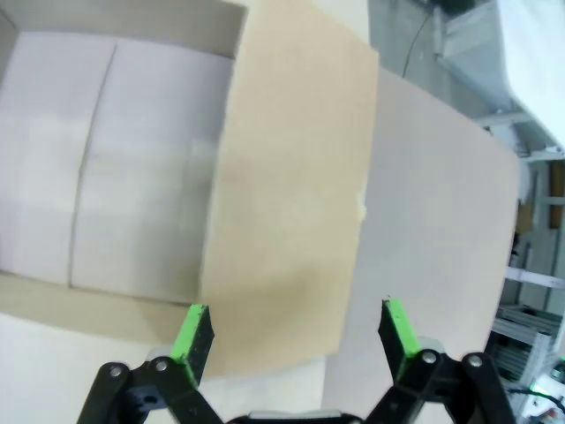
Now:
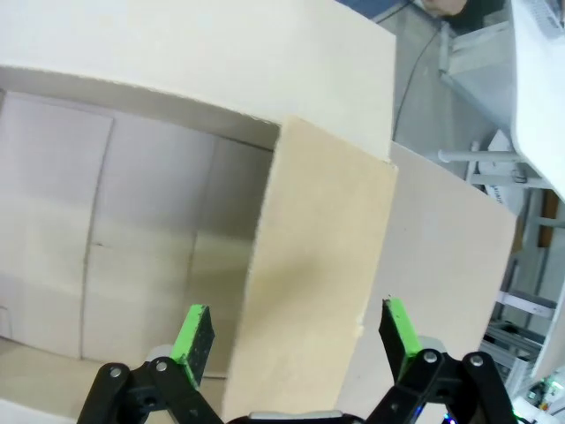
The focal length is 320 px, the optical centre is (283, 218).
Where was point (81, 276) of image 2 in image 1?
[75, 191]
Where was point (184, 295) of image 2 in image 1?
[180, 209]
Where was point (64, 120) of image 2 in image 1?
[71, 49]
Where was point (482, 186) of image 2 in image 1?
hidden
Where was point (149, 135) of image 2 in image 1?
[148, 56]
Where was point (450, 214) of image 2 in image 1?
[450, 144]
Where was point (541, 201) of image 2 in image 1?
[548, 179]
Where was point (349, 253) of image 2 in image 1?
[339, 114]
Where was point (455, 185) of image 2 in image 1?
[452, 117]
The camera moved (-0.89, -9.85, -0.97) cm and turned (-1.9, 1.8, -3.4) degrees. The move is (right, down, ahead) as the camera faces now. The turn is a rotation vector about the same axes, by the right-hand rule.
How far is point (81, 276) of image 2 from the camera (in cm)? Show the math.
Match in image 1: (75, 191)
Lens distortion: too large to triangulate
Estimated depth ≈ 25.4 cm
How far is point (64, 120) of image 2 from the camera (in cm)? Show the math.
Match in image 1: (71, 49)
Lens distortion: too large to triangulate
Estimated depth ≈ 23.1 cm
